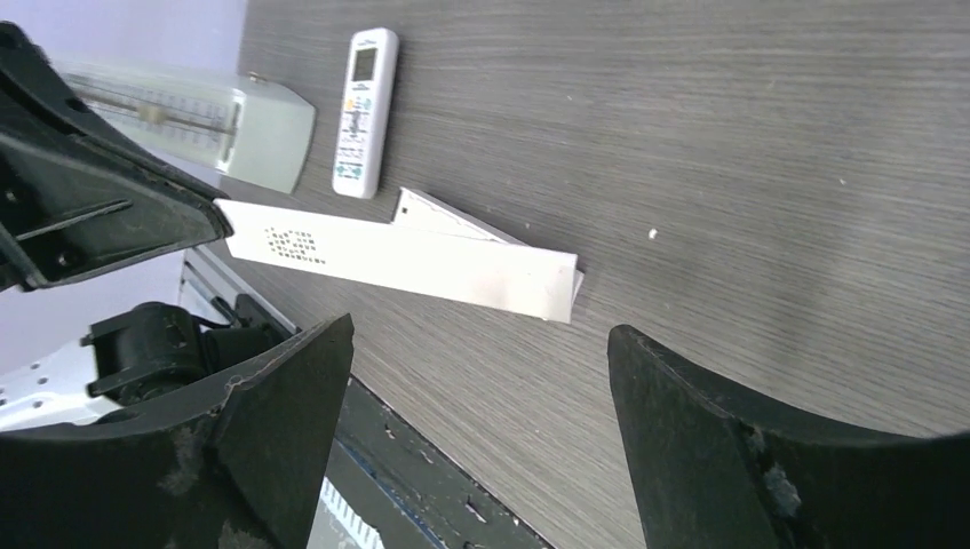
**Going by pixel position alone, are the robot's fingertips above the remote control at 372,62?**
No.

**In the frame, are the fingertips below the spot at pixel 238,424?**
No.

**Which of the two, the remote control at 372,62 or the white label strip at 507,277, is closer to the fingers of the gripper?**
Pretty sure it's the white label strip.

